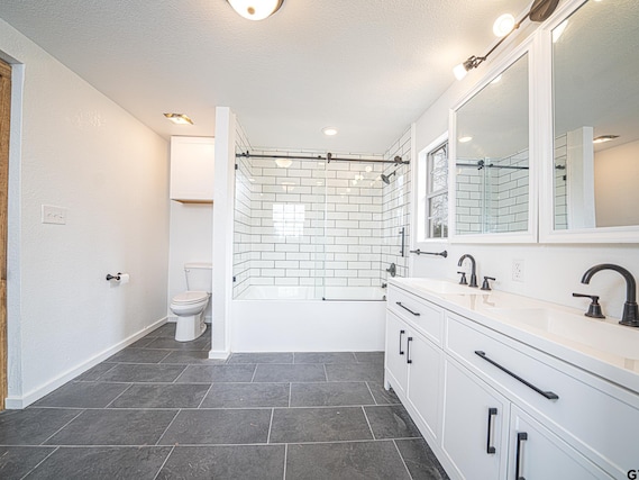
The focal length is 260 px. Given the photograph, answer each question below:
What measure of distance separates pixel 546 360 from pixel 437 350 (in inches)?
23.7

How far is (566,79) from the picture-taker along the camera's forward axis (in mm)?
1150

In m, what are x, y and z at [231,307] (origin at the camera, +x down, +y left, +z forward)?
(0.69, 0.89, 2.67)

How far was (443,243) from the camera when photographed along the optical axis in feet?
7.05

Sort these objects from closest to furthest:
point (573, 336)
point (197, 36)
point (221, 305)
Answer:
point (573, 336) → point (197, 36) → point (221, 305)

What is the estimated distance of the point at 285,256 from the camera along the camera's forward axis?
362 centimetres

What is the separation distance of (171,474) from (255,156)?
2560mm

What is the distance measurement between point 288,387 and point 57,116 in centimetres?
265

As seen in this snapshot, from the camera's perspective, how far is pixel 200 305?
296cm

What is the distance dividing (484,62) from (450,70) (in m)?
0.23

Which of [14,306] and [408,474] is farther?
[14,306]

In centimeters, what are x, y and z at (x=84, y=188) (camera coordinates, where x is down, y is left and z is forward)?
(-43, 195, 219)

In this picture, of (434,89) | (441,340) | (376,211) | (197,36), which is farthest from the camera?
(376,211)

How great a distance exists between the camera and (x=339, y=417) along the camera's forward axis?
1.69 meters

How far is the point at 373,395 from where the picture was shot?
1951 millimetres

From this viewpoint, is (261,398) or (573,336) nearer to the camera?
(573,336)

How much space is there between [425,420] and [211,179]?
3.09 metres

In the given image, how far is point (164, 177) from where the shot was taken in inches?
134

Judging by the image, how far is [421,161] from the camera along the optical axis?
259 cm

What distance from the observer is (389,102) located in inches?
91.4

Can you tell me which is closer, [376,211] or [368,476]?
[368,476]

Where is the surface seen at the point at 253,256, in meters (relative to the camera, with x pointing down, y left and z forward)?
(0.23, 0.89, 3.53)

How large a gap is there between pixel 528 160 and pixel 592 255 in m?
0.55
